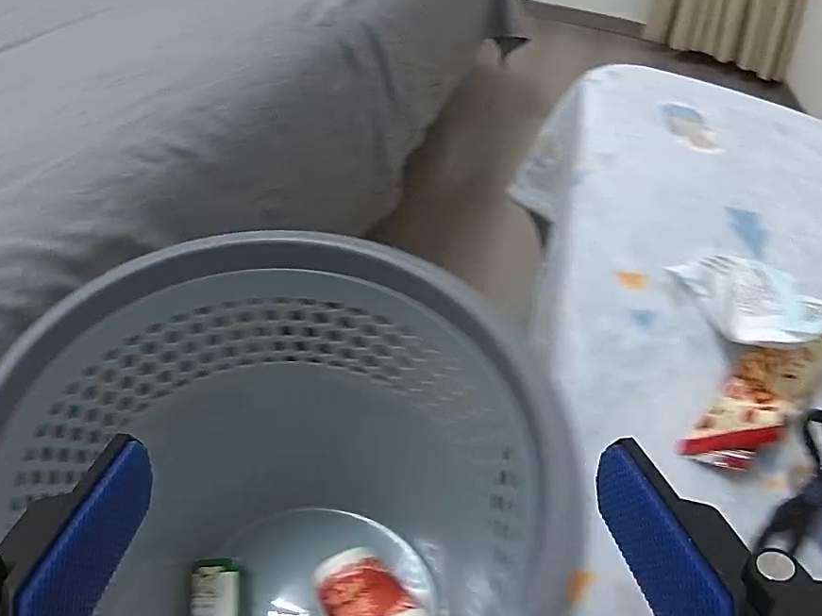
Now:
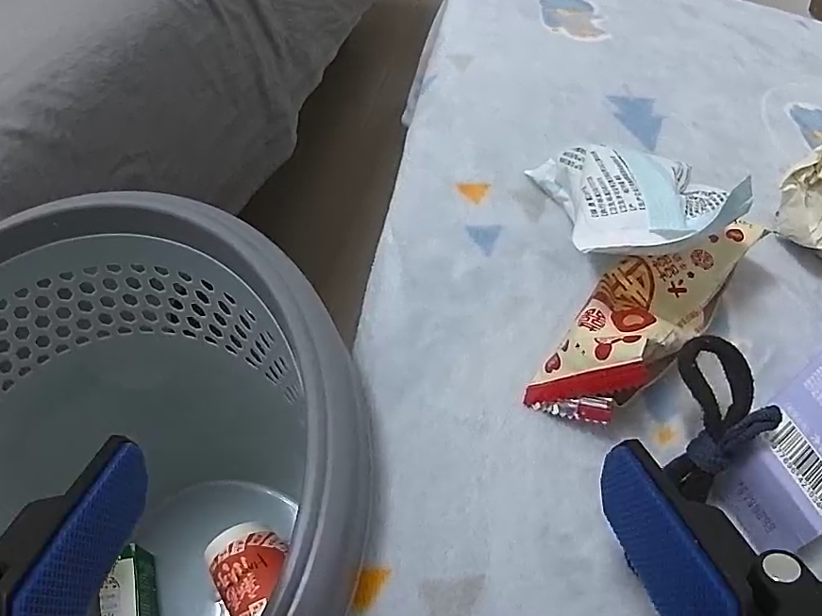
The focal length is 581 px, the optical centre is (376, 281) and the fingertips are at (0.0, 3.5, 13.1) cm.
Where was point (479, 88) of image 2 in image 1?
[624, 186]
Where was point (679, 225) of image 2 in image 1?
[801, 328]
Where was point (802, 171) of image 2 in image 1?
out of view
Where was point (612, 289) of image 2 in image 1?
[745, 371]
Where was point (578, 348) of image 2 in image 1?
[726, 413]
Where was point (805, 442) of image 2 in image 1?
out of view
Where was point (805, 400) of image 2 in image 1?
out of view
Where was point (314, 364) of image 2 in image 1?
[528, 406]
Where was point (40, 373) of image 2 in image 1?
[193, 387]
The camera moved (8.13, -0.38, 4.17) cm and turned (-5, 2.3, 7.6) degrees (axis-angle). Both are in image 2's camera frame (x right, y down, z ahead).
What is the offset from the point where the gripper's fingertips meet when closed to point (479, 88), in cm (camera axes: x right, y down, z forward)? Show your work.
In image 1: (624, 186)
Lens distortion: too large to triangulate
Estimated depth ≈ 32.3 cm
Right of the camera ≈ 6.0 cm
Down from the camera ≈ -11.3 cm
Offset = (right, down, depth) − fingertips = (6.0, -11.3, 32.3) − (0.0, 3.5, 13.1) = (6.0, -14.8, 19.2) cm
Between the fingers? no
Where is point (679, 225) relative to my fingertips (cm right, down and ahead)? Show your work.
In image 1: (801, 328)
Lens distortion: too large to triangulate
Estimated depth ≈ 17.2 cm
Right of the camera ≈ 10.0 cm
Down from the camera ≈ -1.8 cm
Offset = (right, down, depth) − fingertips = (10.0, -1.8, 17.2) − (0.0, 3.5, 13.1) = (10.0, -5.3, 4.1) cm
Between the fingers? no
